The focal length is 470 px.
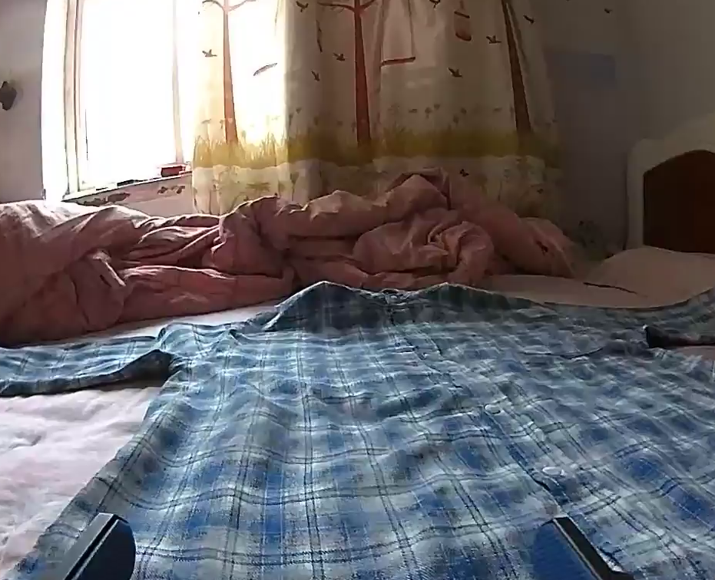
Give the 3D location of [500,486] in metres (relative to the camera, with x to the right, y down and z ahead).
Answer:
(0.086, 0.111, 0.251)

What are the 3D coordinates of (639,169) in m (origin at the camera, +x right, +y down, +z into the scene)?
(1.042, -0.499, 1.506)

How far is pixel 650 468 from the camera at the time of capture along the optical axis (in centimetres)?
23.7

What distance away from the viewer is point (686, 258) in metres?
0.847

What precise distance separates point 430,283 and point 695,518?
0.776 m

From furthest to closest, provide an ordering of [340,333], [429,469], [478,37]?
[478,37], [340,333], [429,469]

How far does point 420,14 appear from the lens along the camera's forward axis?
1.378 meters

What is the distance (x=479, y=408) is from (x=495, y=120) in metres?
1.267

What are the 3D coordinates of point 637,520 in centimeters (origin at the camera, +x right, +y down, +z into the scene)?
(14.5, 10.8, 18.8)

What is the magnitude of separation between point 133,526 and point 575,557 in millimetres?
234

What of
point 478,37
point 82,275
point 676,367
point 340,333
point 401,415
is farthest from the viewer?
point 478,37

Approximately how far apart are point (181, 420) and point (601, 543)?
321 mm

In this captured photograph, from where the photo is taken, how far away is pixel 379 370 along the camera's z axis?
49.4 cm

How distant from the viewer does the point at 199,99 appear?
4.657 feet

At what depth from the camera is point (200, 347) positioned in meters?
0.589

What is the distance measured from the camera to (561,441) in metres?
0.301

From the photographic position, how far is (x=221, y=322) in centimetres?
77.4

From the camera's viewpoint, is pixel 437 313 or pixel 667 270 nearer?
pixel 437 313

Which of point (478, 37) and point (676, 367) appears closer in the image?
point (676, 367)

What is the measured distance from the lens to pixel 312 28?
4.635 feet

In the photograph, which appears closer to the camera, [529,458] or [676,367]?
[529,458]

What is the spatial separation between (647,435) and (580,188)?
1528 mm

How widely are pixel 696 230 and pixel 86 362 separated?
1608mm
